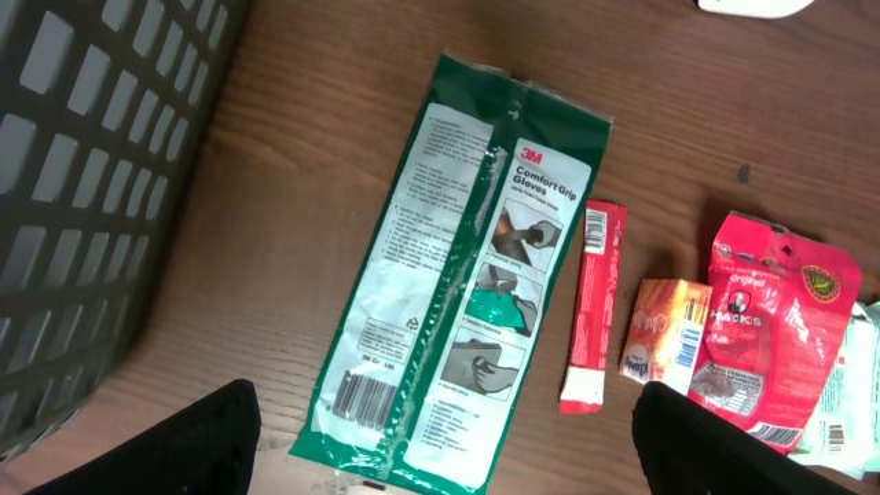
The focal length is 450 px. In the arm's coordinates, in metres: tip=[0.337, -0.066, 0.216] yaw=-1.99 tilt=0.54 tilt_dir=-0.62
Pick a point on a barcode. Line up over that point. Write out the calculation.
Barcode: pixel (366, 396)
Going straight down, the gripper lands at: (403, 319)
Error right in the image: about -0.023 m
Error up in the image: about -0.051 m
Image right, in the arm's axes = (cos(yaw), sin(yaw)) = (cos(-1.99), sin(-1.99)) = (-0.407, -0.913)
Image up, in the arm's axes = (-sin(yaw), cos(yaw)) = (0.913, -0.407)
Move = error right * image right + error up * image up = -0.023 * (-0.407, -0.913) + (-0.051) * (0.913, -0.407) = (-0.037, 0.042) m
Target = tip + move = (0.337, -0.066) + (-0.037, 0.042) = (0.300, -0.024) m
Distance to move = sqrt((-0.037)^2 + 0.042^2) = 0.056 m
Lined up before moving (within 0.02 m)? 0.056 >= 0.02, so no
